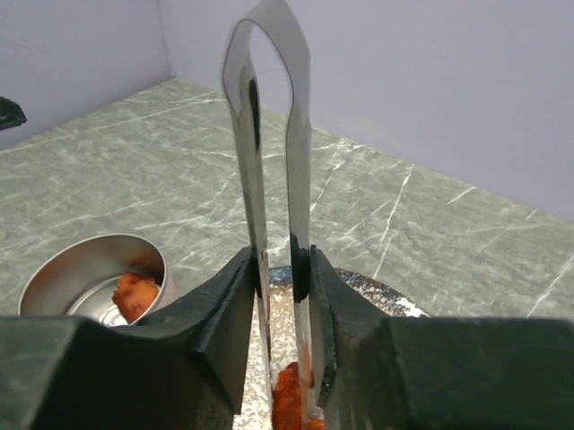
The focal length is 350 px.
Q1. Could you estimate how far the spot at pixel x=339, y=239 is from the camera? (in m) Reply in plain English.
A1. From the viewpoint of this photo, the spot at pixel x=339, y=239 is 0.422m away.

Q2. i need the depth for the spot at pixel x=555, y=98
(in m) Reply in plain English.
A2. Relative to the camera, the spot at pixel x=555, y=98 sits at a depth of 0.401m.

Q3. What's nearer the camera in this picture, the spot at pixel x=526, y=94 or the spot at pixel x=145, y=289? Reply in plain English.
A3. In this photo, of the spot at pixel x=526, y=94 and the spot at pixel x=145, y=289, the one closer to the camera is the spot at pixel x=145, y=289.

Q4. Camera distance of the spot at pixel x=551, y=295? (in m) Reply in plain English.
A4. Seen from the camera, the spot at pixel x=551, y=295 lies at a depth of 0.370m.

